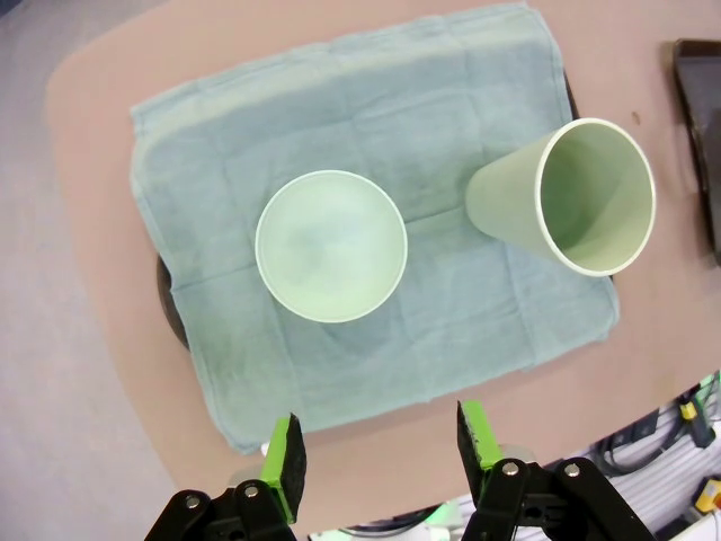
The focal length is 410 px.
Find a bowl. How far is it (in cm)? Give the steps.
Position in the image: (331, 239)
Opposite edges: (331, 170), (331, 322)
Size in the image = 322 − 170 = 152 px
True size ≈ 11.8 cm
Distance = focal length × true size / size in the image = 410 × 11.8 / 152 = 31.8 cm
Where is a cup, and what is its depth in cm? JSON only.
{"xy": [569, 197], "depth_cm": 27.9}
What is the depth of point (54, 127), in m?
0.325
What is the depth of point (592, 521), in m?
0.074
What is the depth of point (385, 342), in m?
0.367
